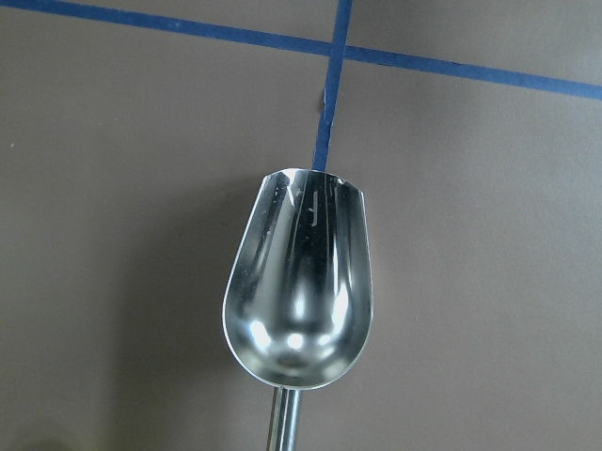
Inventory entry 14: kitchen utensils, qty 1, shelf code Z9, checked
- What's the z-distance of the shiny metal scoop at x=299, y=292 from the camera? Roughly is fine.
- approximately 292 millimetres
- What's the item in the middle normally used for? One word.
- Scooping
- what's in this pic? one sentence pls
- A shiny metal scoop lies on a greyish-brown surface crossed by blue lines.
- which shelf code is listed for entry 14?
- The shelf code listed is Z9.
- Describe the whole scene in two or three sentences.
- A shiny silver scoop with a rounded back and an open front lies on a flat greyish-brown surface, its handle running off the bottom of the frame. Blue lines cross the surface behind it, one running across the top and another meeting it near the scoop. There's also a dim, blurry brownish shape in the bottom left corner.
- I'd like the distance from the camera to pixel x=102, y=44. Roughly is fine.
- approximately 318 millimetres
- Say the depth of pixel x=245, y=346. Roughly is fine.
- approximately 285 millimetres
